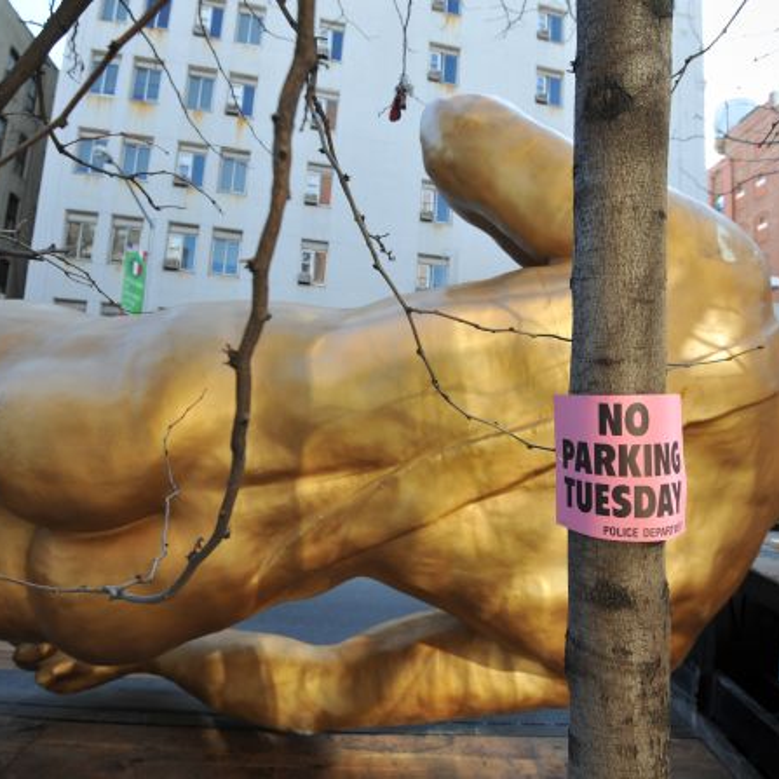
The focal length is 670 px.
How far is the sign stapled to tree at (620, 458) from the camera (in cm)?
100.5
